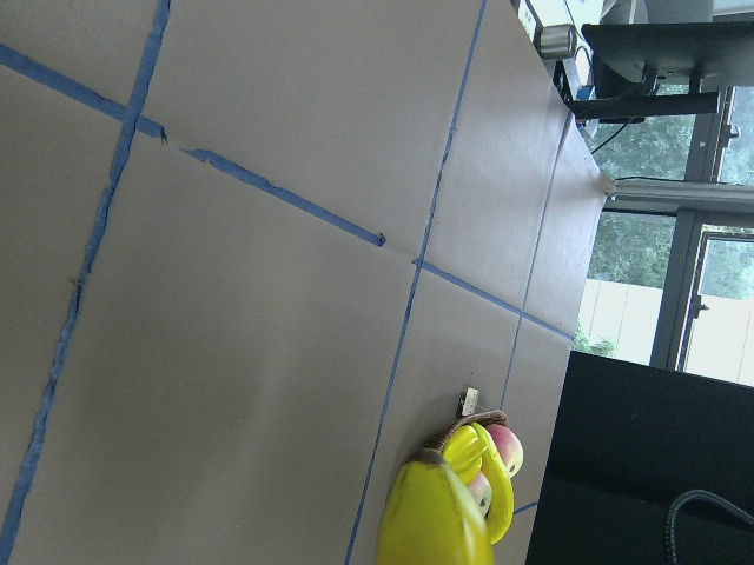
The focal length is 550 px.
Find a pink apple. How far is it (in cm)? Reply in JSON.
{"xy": [509, 446], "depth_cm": 83.6}
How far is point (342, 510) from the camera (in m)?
0.61
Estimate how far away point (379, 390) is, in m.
0.64
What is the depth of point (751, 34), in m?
0.87
